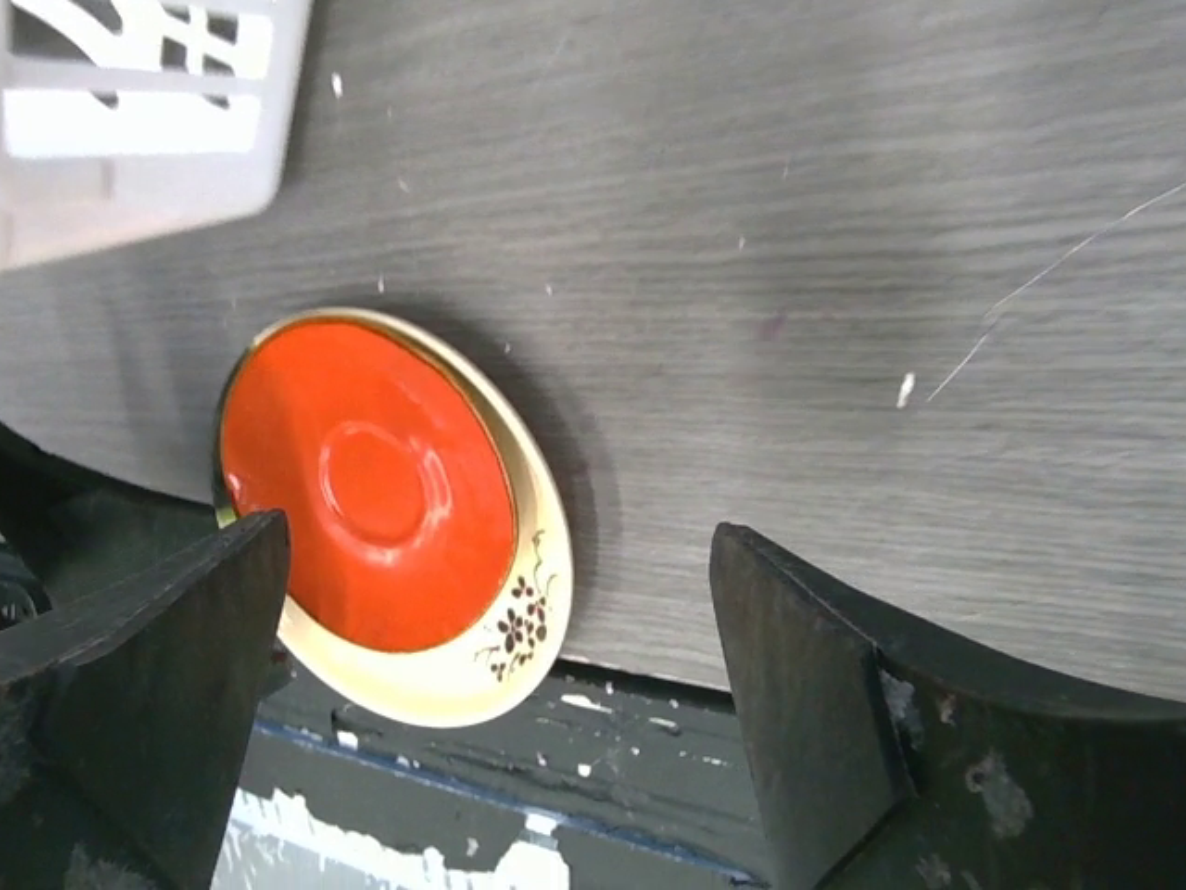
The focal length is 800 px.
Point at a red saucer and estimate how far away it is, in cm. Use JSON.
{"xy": [356, 449], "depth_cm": 26.4}
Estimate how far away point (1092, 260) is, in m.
0.168
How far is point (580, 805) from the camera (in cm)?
29.0
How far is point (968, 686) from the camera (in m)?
0.074
